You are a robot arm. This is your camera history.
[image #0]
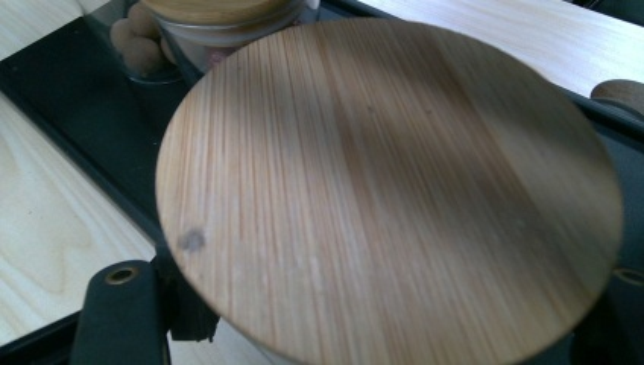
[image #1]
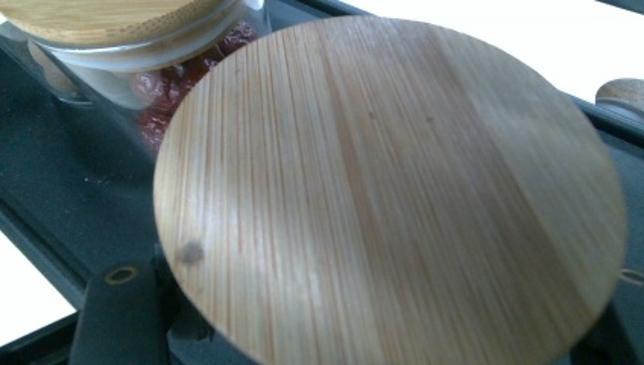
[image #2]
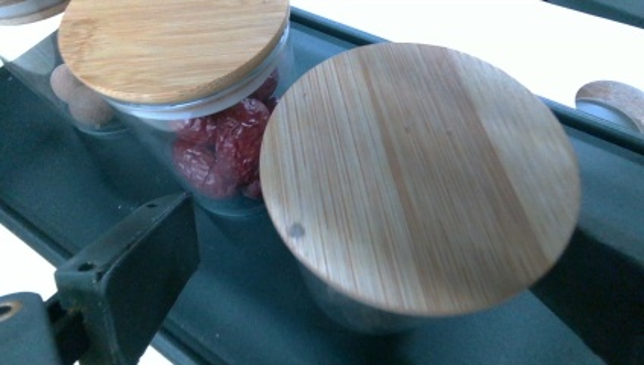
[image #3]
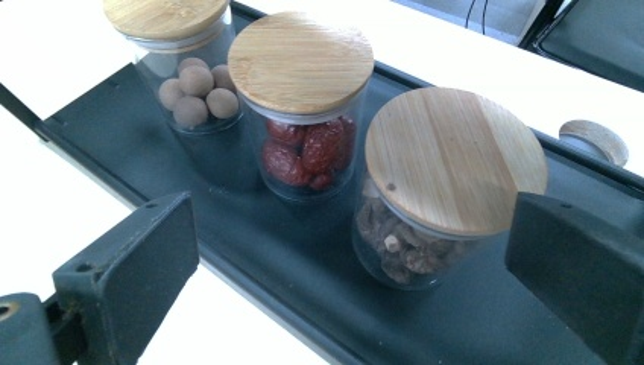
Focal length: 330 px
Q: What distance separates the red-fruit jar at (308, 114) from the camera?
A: Depth: 13.7 cm.
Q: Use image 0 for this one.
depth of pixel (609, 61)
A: I'd estimate 22.0 cm.
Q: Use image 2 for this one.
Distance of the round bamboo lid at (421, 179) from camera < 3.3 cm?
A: no
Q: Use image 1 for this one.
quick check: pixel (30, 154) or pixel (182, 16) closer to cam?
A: Pixel (182, 16) is closer.
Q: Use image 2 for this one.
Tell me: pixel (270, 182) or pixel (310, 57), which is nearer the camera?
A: Pixel (270, 182) is closer to the camera.
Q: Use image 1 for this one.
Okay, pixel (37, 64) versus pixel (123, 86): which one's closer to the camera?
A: The closer one is pixel (123, 86).
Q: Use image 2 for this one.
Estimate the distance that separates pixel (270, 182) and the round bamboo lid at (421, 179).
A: About 3.2 cm.
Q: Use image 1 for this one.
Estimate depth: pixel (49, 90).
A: Its depth is about 17.4 cm.
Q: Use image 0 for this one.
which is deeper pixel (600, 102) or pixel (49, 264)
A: Pixel (600, 102), it's more distant.
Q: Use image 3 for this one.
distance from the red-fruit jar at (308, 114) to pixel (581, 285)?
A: Roughly 10.3 cm.
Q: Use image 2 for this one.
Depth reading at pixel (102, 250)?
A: Around 6.4 cm.
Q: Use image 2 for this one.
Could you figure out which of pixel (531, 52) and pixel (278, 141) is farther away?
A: Pixel (531, 52) is the more distant one.
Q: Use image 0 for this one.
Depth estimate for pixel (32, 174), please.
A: 19.0 cm.
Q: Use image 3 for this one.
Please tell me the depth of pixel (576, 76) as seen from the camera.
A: Roughly 29.3 cm.
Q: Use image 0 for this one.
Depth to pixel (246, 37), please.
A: 10.9 cm or so.
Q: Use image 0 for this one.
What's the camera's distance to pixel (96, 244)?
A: The camera is 16.7 cm from pixel (96, 244).
